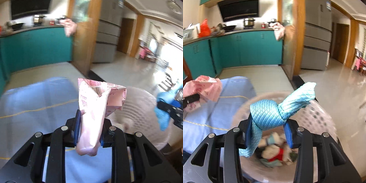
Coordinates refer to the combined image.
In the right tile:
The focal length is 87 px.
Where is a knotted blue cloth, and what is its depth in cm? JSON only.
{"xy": [274, 111], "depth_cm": 9.7}
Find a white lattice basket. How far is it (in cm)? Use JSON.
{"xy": [318, 117], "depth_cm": 25.2}
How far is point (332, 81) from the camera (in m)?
1.403
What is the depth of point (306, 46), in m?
1.390
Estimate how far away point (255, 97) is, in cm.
27.3
